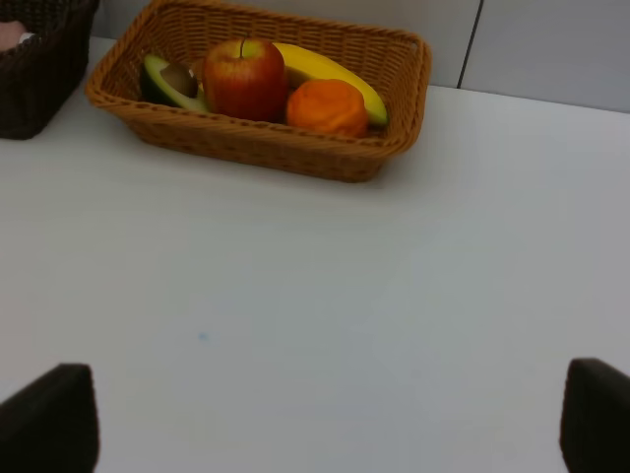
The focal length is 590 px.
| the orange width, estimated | 7 centimetres |
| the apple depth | 53 centimetres |
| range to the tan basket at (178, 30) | 63 centimetres |
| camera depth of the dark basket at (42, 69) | 54 centimetres |
